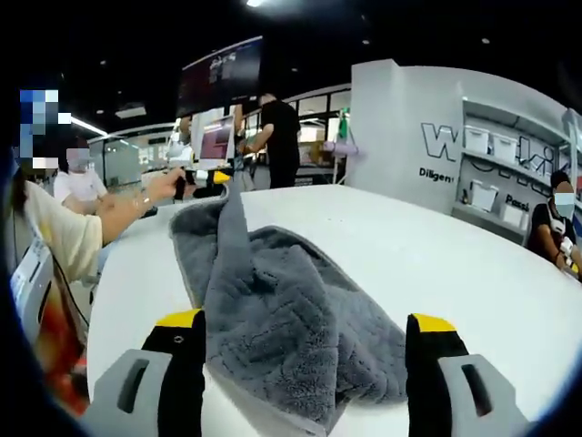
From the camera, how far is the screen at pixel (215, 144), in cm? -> 83.9 cm or so.
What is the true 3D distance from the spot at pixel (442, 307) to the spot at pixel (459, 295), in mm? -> Roughly 63 mm.
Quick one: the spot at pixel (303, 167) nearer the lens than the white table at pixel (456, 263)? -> no
